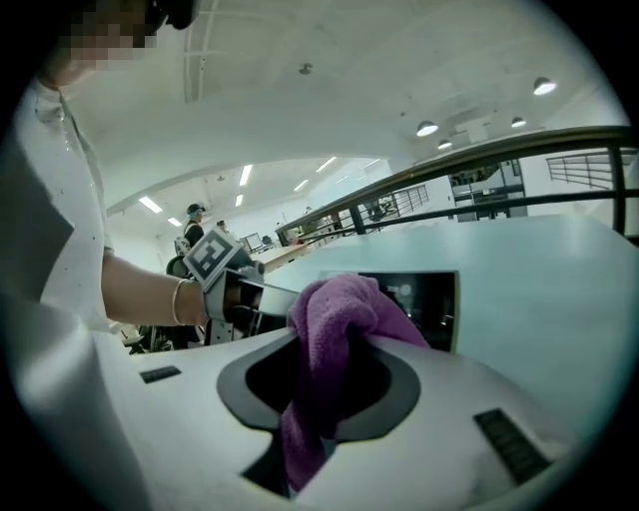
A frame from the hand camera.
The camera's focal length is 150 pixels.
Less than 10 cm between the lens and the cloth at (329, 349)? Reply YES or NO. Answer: YES.
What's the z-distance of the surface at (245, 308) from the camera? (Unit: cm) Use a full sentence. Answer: The camera sees the surface at (245, 308) at a depth of 15.4 cm.
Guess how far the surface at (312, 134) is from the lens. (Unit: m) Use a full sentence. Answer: The estimated depth of the surface at (312, 134) from the camera is 2.426 m.
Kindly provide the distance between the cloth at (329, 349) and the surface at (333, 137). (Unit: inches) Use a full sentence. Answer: From the cloth at (329, 349) to the surface at (333, 137) it is 141.0 in.
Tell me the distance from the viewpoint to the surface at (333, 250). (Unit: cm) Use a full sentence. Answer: The surface at (333, 250) lies at roughly 74.1 cm from the camera.
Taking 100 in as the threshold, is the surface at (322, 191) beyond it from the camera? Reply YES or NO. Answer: YES.
